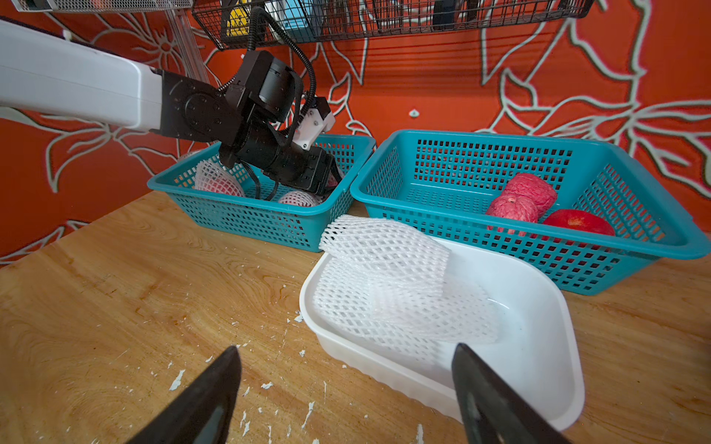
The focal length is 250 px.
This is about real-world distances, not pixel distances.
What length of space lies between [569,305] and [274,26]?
54.2 cm

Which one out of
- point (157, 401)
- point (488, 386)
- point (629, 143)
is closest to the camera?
point (488, 386)

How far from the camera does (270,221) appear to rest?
1.270 feet

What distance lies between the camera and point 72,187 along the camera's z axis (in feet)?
1.803

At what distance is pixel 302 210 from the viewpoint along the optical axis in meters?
0.329

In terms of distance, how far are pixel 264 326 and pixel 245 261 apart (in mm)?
130

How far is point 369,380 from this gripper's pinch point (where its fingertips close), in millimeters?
192

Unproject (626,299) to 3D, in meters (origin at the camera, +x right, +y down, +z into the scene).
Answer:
(0.335, 0.093, 0.299)

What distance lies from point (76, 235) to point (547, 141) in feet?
2.977

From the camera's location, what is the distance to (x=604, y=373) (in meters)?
0.242

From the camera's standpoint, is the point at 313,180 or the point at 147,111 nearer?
the point at 147,111

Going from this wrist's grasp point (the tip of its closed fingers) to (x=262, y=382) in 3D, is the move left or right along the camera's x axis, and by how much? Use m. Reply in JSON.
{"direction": "left", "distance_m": 0.091}

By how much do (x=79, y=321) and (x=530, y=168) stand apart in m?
0.734

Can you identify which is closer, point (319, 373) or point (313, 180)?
point (319, 373)

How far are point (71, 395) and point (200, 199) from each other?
0.838 feet

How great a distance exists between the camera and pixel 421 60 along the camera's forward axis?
1.517 ft

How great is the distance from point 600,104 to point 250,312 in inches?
23.22

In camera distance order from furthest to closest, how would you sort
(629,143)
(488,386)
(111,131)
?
(111,131)
(629,143)
(488,386)

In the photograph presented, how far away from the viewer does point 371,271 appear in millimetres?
257

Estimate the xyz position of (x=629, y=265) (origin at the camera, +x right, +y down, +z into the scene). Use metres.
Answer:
(0.282, 0.046, 0.249)

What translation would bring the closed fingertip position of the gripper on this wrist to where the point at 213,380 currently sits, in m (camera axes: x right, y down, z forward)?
(-0.042, -0.003, -0.018)

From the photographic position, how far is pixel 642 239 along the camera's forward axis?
0.275 meters

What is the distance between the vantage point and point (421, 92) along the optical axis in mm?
490

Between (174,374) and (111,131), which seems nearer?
(174,374)

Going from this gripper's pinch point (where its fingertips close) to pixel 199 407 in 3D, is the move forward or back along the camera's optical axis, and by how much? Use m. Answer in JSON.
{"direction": "back", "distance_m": 0.026}

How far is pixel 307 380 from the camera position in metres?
0.260

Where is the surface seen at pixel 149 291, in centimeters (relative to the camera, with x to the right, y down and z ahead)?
(-29.9, 10.6, 37.5)
